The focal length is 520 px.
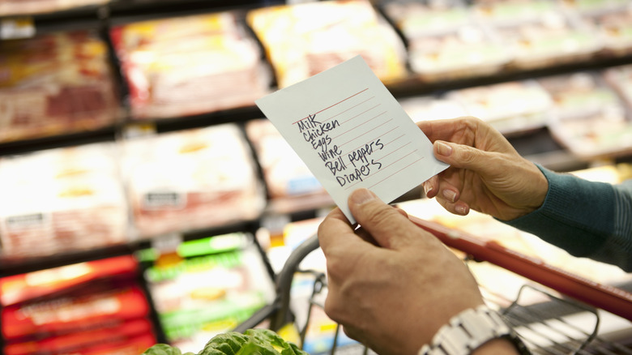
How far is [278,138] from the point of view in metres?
2.26

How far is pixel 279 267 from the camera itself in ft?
7.18

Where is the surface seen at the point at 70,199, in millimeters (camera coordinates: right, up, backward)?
(-956, -87, -2010)

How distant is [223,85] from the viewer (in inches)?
82.9

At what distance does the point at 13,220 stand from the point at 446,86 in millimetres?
1800

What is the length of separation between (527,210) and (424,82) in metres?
1.14

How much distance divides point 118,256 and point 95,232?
0.14 metres

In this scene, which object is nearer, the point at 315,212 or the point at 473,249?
the point at 473,249

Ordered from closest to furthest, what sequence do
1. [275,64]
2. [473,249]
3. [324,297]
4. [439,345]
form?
[439,345], [473,249], [324,297], [275,64]

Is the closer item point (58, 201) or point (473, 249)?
point (473, 249)

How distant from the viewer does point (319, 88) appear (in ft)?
2.88

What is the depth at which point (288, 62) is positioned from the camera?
2160 mm

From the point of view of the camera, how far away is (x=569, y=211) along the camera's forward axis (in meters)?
1.15

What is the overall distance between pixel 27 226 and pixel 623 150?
2.49m

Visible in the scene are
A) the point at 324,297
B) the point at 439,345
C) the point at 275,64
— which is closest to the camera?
the point at 439,345

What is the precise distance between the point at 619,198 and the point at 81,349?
6.55 feet

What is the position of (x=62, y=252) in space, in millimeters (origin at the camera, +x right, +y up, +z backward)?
(-960, -284, -1954)

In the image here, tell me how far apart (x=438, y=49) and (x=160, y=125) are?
1233 mm

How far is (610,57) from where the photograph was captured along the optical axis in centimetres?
235

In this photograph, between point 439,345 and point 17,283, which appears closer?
point 439,345

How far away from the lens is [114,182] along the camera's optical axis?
2092 millimetres

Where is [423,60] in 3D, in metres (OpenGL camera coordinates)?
(0.47, 0.51, -2.23)

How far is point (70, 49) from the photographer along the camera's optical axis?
7.17 feet
